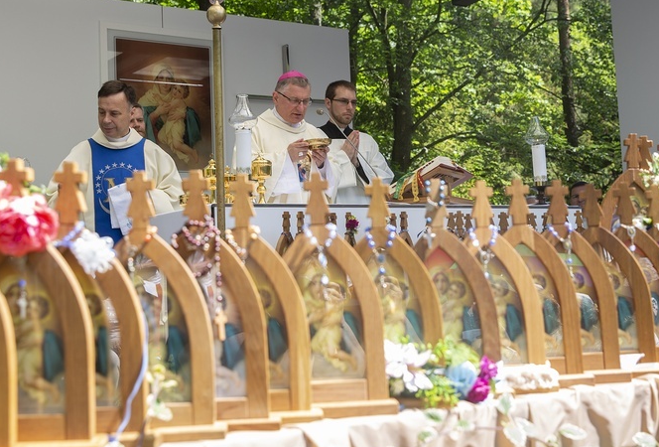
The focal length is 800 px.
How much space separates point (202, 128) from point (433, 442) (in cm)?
743

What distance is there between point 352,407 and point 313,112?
7.79 m

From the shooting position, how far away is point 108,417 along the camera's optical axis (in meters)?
1.60

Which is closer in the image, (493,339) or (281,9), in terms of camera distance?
(493,339)

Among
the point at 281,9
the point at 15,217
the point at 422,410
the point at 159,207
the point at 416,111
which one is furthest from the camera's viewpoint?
the point at 416,111

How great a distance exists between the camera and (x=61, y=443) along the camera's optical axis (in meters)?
1.54

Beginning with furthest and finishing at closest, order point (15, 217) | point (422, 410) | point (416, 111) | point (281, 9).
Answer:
point (416, 111) > point (281, 9) > point (422, 410) > point (15, 217)

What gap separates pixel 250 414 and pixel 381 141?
42.7 feet

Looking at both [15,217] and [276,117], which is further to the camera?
[276,117]

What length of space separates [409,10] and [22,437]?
44.1ft

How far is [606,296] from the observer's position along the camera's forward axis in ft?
7.25

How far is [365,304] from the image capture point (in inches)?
74.8

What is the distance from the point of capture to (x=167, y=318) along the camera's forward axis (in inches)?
69.6

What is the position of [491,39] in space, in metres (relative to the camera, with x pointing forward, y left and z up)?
(14.92, -3.02, 3.43)

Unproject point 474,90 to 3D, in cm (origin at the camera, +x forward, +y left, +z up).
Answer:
(1500, -272, 248)

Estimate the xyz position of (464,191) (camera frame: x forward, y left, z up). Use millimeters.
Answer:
(15702, -2658, 633)

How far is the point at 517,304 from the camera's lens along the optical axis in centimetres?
212

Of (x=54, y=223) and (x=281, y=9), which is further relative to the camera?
(x=281, y=9)

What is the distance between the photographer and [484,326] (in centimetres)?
206

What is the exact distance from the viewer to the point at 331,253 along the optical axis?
1.92 meters

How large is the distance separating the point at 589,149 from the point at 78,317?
1448 cm

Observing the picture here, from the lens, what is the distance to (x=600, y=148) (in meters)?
15.0

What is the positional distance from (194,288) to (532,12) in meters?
15.3
